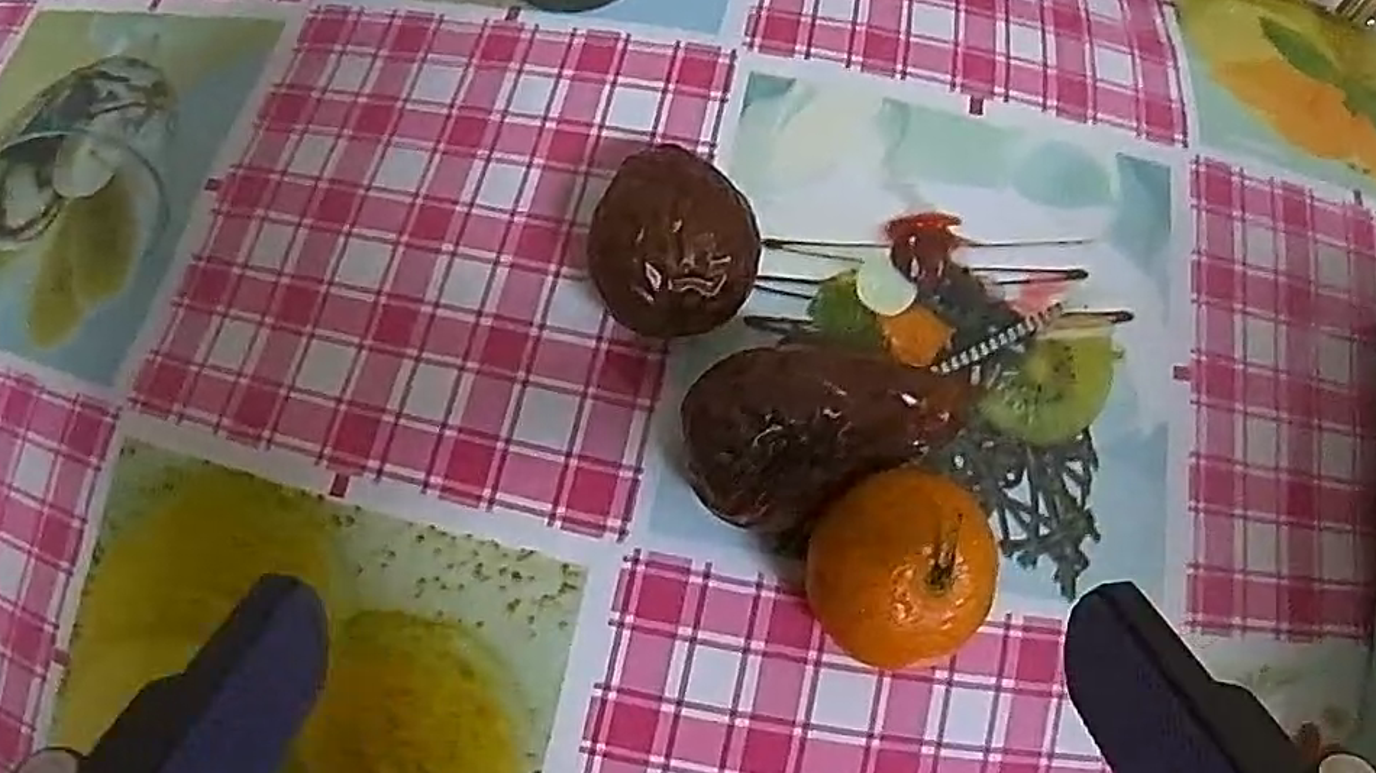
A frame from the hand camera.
> To centre the round orange located at [903, 553] in view, should the wrist camera pan left or right?
right
> Pushing the round orange located at [903, 553] from its left side in the image, would it travel toward the middle or the edge of the photo?
the edge
